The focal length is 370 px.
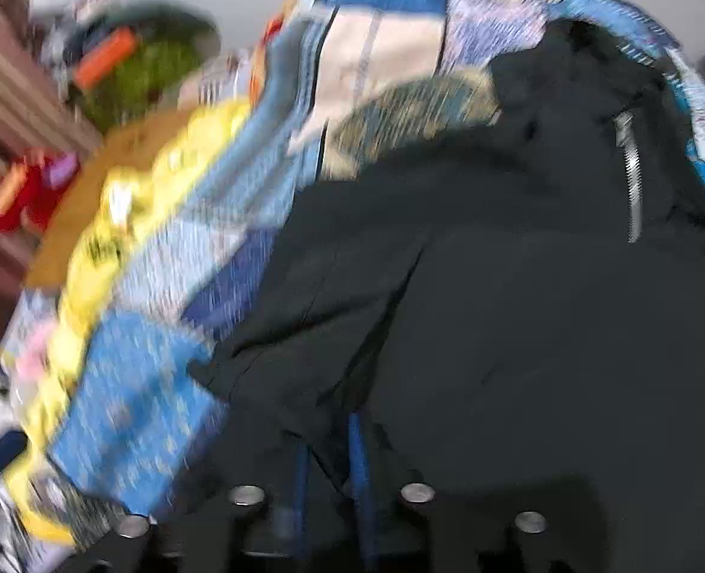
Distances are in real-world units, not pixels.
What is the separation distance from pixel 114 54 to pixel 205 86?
0.69 metres

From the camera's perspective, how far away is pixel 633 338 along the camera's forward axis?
0.14 meters

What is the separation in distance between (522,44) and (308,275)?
0.39 metres

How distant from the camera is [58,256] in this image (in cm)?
53.5

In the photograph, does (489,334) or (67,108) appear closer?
(489,334)

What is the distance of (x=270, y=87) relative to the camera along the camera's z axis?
48.2cm

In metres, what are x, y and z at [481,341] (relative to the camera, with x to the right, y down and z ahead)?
(0.059, 0.024, 0.160)

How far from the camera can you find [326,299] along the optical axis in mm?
181

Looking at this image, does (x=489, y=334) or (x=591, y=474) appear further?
(x=489, y=334)

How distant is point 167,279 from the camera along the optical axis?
33.0 cm

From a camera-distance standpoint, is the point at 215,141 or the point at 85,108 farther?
the point at 85,108

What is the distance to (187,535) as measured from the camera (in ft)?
0.19

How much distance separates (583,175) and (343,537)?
0.754 ft

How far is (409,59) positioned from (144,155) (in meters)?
0.52

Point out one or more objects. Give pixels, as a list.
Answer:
- quilt [138, 403]

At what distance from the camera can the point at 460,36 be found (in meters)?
0.41

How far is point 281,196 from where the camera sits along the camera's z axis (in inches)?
14.32

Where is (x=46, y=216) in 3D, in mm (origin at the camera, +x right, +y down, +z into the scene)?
(-896, -245, 809)
